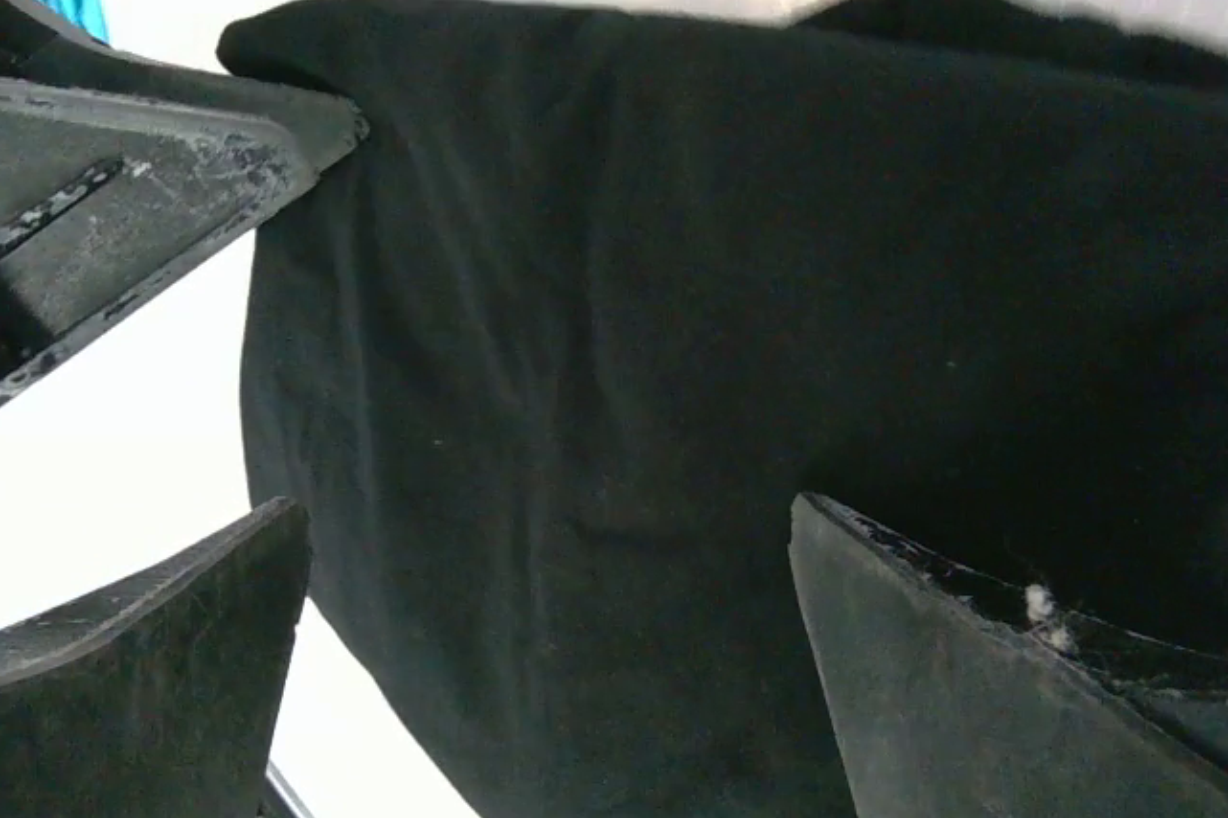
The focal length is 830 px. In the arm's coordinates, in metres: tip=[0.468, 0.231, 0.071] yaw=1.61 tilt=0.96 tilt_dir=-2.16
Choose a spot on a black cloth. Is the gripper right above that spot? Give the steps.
Black cloth: pixel (903, 253)
Where the gripper would land: (702, 447)
Offset right in the image ≈ 0.038 m
Offset up in the image ≈ 0.047 m
Image right, in the arm's axes = (cos(yaw), sin(yaw)) = (cos(1.61), sin(1.61)) = (-0.039, 0.999)
Image up, in the arm's axes = (-sin(yaw), cos(yaw)) = (-0.999, -0.039)
Move = offset right × image right + offset up × image up = 0.038 × (-0.039, 0.999) + 0.047 × (-0.999, -0.039) = (-0.048, 0.036) m
Target = tip + move = (0.468, 0.231) + (-0.048, 0.036) = (0.420, 0.267) m
Length of the move = √((-0.048)² + 0.036²) = 0.060 m
Lined up (within 0.02 m)? 0.060 ≥ 0.02, so no
